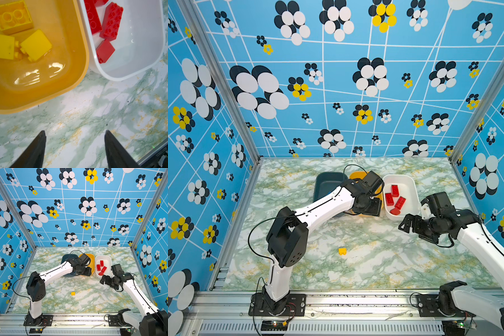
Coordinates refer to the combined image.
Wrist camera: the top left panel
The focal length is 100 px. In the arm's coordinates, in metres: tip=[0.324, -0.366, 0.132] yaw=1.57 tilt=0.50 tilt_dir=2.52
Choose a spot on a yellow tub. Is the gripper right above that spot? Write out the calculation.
Yellow tub: at (80, 44)
Going straight down, the gripper lands at: (56, 102)
Offset right in the picture ≈ 0.030 m
Offset up in the picture ≈ 0.099 m
Picture right, in the arm's axes = (cos(yaw), sin(yaw)) = (cos(1.57), sin(1.57)) = (0.001, 1.000)
Picture up, in the arm's axes = (-sin(yaw), cos(yaw)) = (-1.000, 0.001)
Move = offset right * picture right + offset up * picture up = 0.030 * (0.001, 1.000) + 0.099 * (-1.000, 0.001) = (-0.099, 0.030) m
New position = tip + move = (0.324, -0.366) + (-0.099, 0.030) = (0.225, -0.336) m
Distance to move = sqrt((-0.099)^2 + 0.030^2) = 0.103 m
Lined up (within 0.02 m)? 0.103 >= 0.02, so no
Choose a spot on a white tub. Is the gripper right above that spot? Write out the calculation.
White tub: at (147, 44)
Going straight down, the gripper lands at: (56, 102)
Offset right in the picture ≈ 0.199 m
Offset up in the picture ≈ 0.117 m
Picture right, in the arm's axes = (cos(yaw), sin(yaw)) = (cos(1.57), sin(1.57)) = (0.001, 1.000)
Picture up, in the arm's axes = (-sin(yaw), cos(yaw)) = (-1.000, 0.001)
Move = offset right * picture right + offset up * picture up = 0.199 * (0.001, 1.000) + 0.117 * (-1.000, 0.001) = (-0.117, 0.199) m
New position = tip + move = (0.324, -0.366) + (-0.117, 0.199) = (0.207, -0.167) m
Distance to move = sqrt((-0.117)^2 + 0.199^2) = 0.231 m
Lined up (within 0.02 m)? 0.231 >= 0.02, so no
